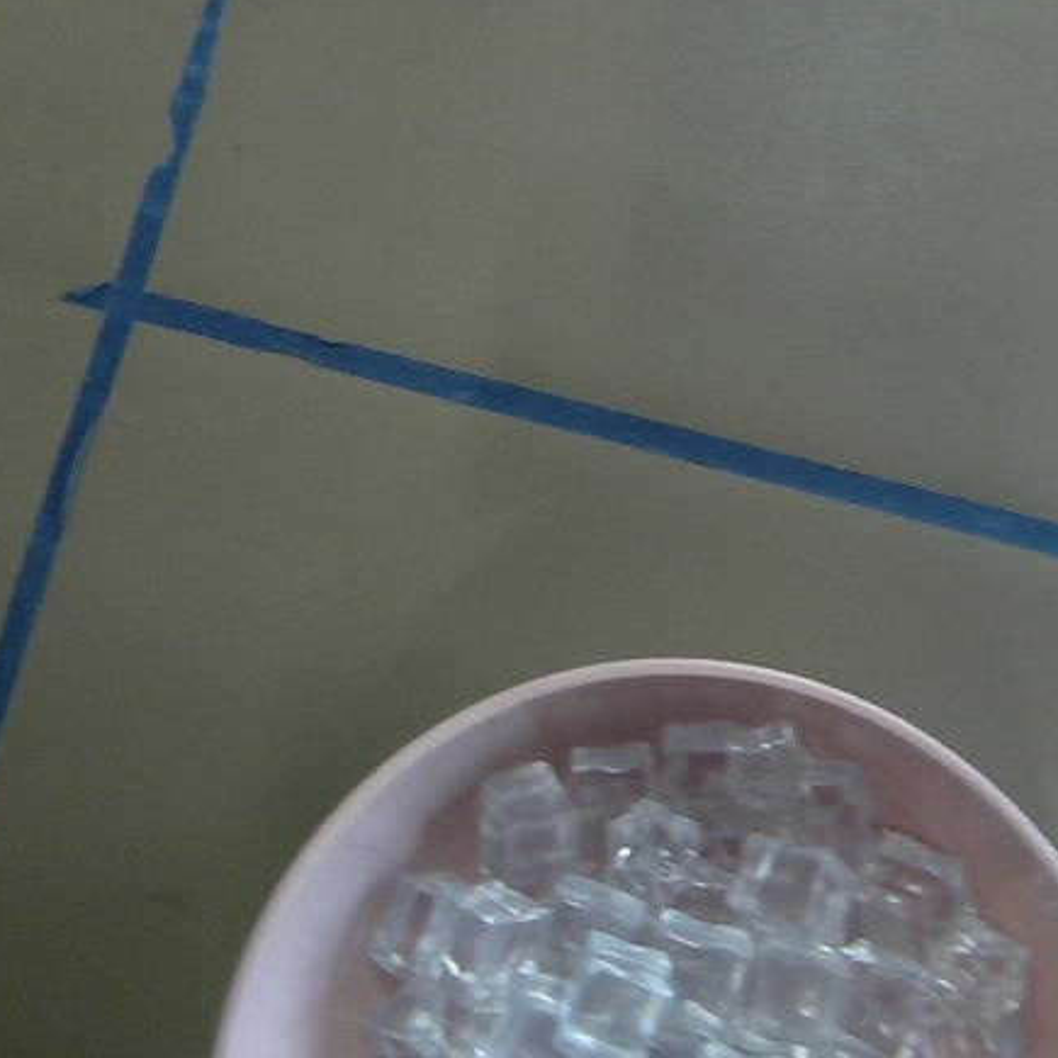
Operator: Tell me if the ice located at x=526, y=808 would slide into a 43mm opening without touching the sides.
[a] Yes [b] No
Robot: a
